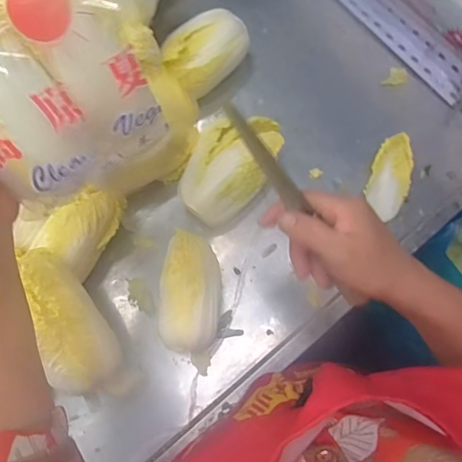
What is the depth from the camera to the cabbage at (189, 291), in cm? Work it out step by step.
Opposite edges: (193, 233), (186, 354)
Physical size parallel to the image plane ≈ 14.2 cm
Size in the image = √((193 − 186)² + (354 − 233)²) = 121 px
Focal length ≈ 440 px
Depth = focal length × physical size / size in the image = 440 × 14.2 / 121 = 51.6 cm
